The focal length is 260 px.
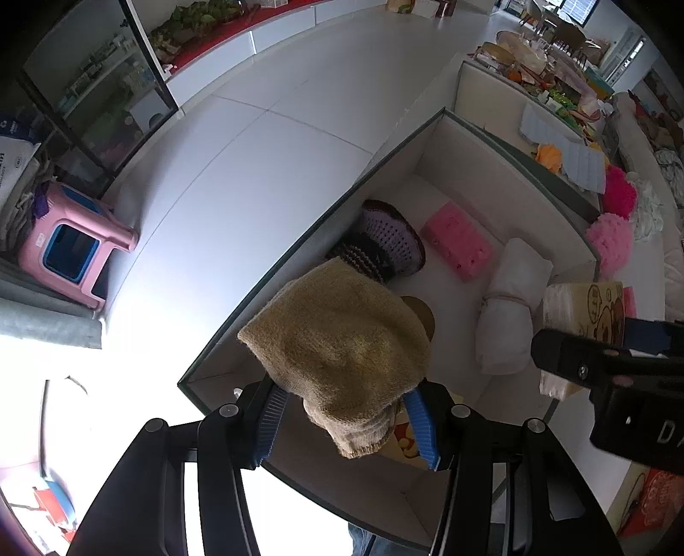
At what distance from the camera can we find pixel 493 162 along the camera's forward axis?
18.7 cm

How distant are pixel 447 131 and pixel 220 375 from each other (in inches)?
10.74

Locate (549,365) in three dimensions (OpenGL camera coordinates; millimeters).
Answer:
(96, -34, -92)

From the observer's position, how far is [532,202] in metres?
0.188

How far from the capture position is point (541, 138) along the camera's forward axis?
28.9 centimetres

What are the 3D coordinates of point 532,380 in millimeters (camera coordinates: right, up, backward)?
(155, -72, -167)

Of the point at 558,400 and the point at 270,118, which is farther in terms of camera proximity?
the point at 270,118

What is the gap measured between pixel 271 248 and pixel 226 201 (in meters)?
0.267

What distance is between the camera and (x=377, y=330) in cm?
9.0

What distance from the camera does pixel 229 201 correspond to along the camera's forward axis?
84.2 cm

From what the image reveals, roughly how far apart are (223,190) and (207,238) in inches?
7.69

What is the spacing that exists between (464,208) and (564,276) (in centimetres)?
13.6

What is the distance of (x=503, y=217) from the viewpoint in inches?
9.05

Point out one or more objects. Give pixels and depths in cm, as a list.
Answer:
- tan knit hat (337, 341): 8.7 cm

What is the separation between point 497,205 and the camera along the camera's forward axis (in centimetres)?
22.4

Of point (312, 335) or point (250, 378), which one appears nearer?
point (312, 335)

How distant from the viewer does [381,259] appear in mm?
189

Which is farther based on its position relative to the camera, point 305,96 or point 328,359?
point 305,96
